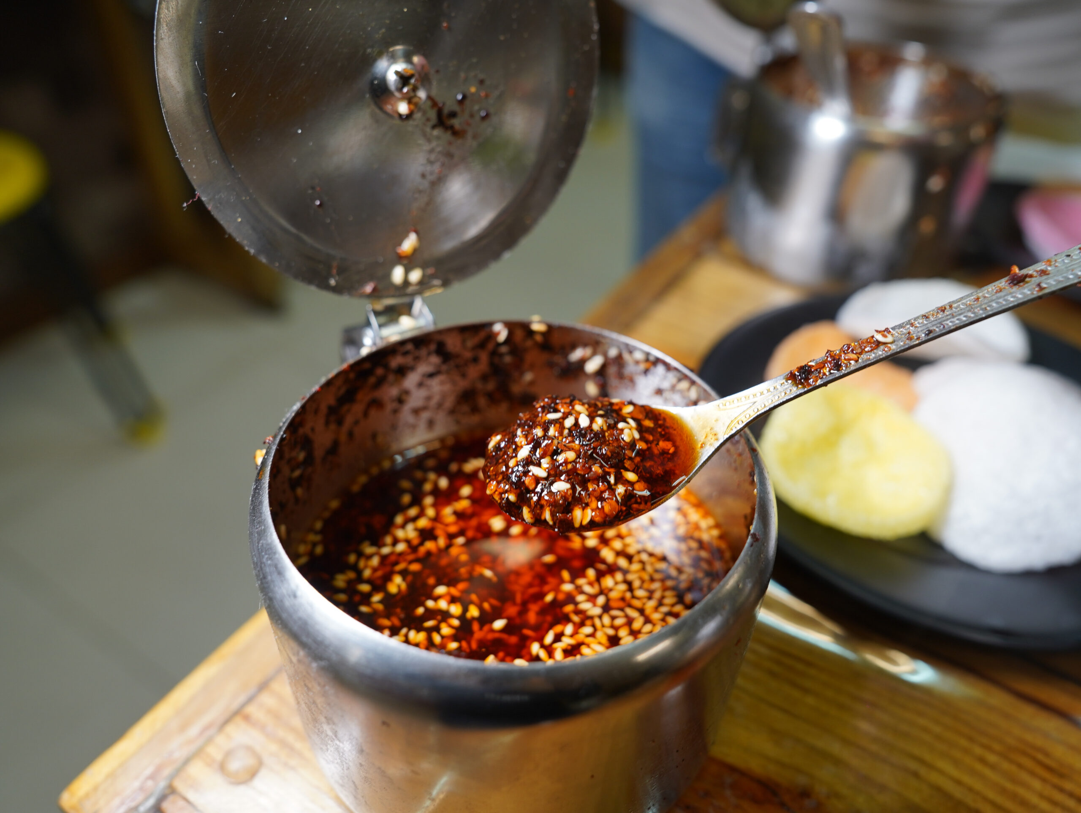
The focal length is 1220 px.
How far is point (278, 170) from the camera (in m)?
0.293
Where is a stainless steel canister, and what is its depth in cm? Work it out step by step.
Position in the image: (856, 166)
Opposite edges: (729, 203), (999, 123)
Apparent size = √((999 − 729)² + (203 − 123)²) = 282 px
Real size ≈ 9.8 cm
Depth = focal length × real size / apparent size = 1220 × 9.8 / 282 = 42.4 cm
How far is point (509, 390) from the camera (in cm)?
34.0
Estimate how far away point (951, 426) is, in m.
0.347
